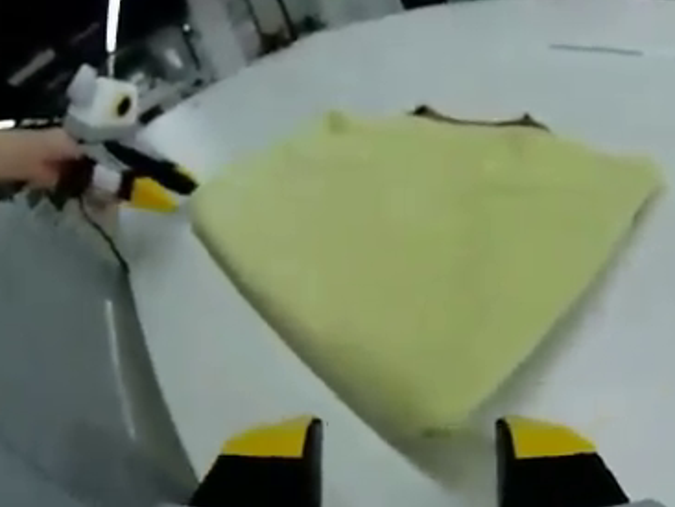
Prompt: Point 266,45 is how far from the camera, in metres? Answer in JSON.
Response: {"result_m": 5.079}

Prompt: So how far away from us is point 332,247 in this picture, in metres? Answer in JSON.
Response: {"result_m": 0.229}

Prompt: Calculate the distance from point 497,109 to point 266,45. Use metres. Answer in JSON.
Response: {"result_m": 5.697}

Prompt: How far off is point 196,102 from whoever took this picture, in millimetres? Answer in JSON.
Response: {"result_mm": 1356}

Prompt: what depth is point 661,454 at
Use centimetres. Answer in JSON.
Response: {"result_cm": 8.2}

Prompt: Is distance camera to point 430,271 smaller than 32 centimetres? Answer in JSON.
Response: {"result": true}

